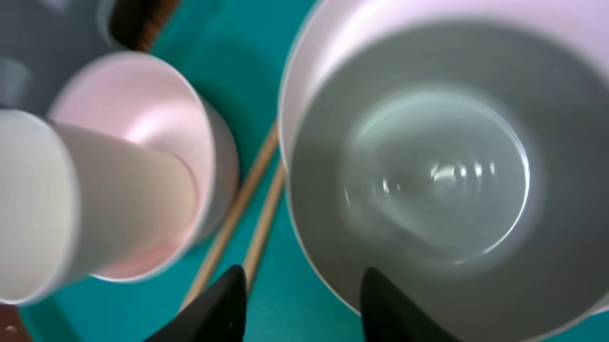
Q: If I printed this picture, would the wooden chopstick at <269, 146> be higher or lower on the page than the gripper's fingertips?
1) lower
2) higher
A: 2
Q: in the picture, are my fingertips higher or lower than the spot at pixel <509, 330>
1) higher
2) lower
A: 1
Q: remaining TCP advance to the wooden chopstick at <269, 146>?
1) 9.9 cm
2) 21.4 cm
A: 1
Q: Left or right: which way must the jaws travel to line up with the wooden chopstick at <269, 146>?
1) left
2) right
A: 1
